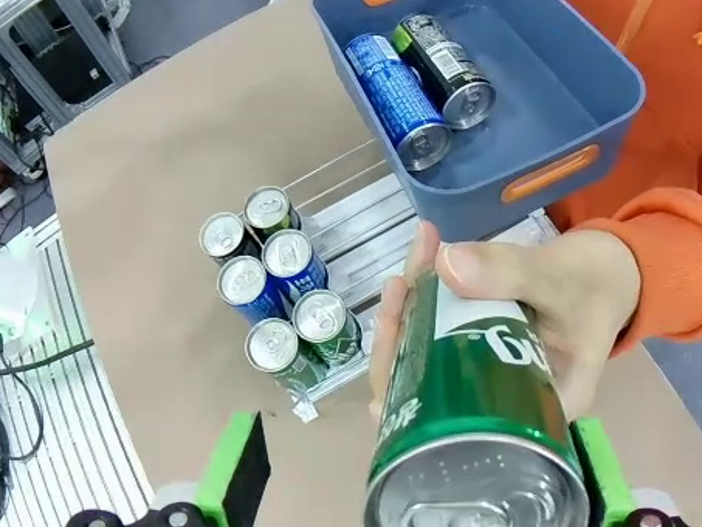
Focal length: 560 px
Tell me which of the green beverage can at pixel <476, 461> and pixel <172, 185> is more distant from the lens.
pixel <172, 185>
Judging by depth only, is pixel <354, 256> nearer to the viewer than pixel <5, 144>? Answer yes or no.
yes
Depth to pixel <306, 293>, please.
587 mm
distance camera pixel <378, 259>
682 mm
